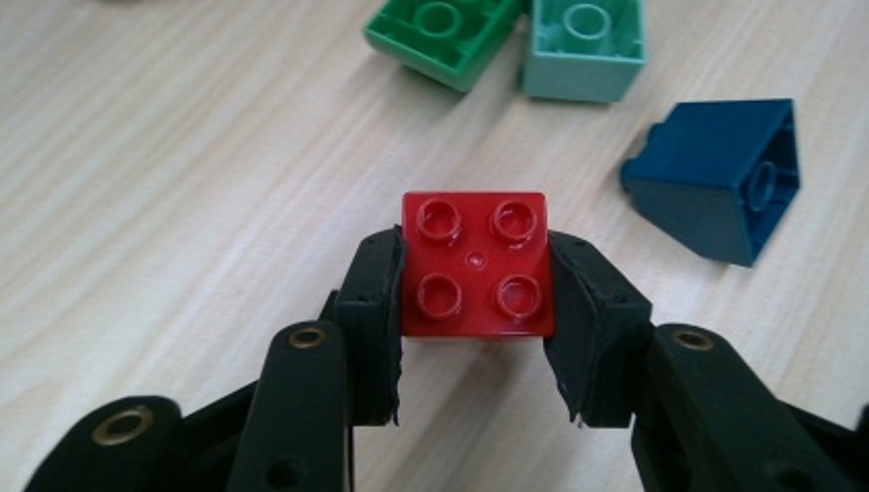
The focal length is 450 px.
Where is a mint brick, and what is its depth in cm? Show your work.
Location: (585, 42)
Edges: (525, 52), (644, 52)
Size in the image = 644 - 525 = 119 px
Physical size: about 3.4 cm
Depth = focal length * physical size / size in the image = 450 * 3.4 / 119 = 12.9 cm
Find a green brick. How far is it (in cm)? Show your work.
Location: (441, 35)
Edges: (371, 46), (501, 46)
Size in the image = 501 - 371 = 130 px
Physical size: about 4.0 cm
Depth = focal length * physical size / size in the image = 450 * 4.0 / 130 = 13.8 cm
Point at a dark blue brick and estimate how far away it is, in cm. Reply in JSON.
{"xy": [722, 177], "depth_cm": 10.6}
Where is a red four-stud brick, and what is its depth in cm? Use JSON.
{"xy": [476, 265], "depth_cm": 9.0}
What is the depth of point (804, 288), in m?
0.126
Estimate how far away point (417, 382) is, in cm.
11.9
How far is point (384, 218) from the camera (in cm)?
13.5
